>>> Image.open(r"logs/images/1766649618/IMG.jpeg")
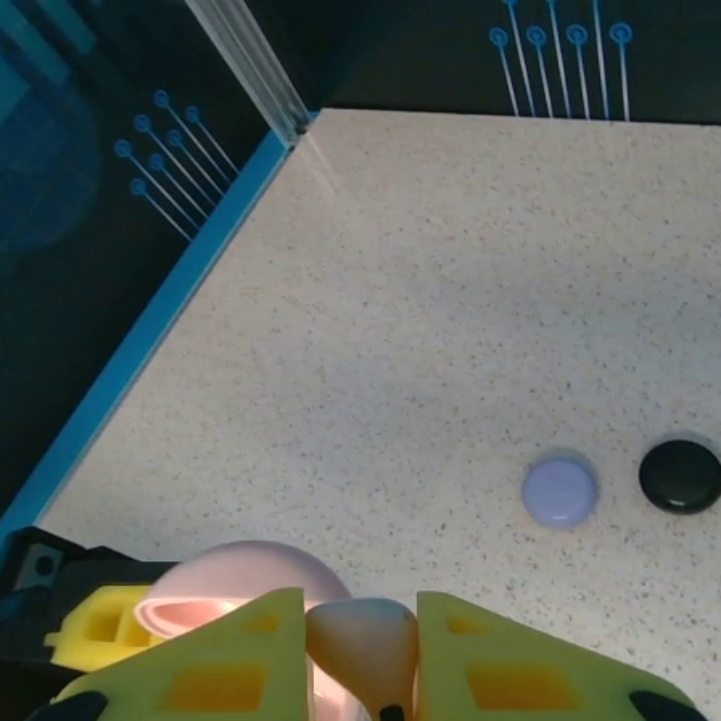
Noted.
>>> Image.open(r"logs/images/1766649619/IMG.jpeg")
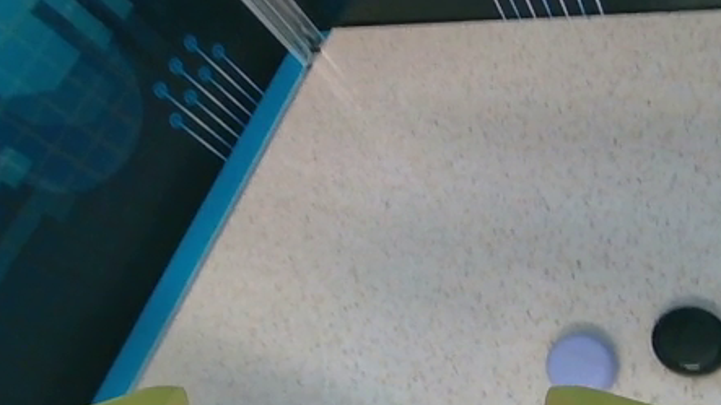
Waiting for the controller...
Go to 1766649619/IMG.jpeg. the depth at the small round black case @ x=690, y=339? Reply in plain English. Around 42.9cm.
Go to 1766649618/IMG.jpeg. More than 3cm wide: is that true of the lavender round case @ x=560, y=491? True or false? True
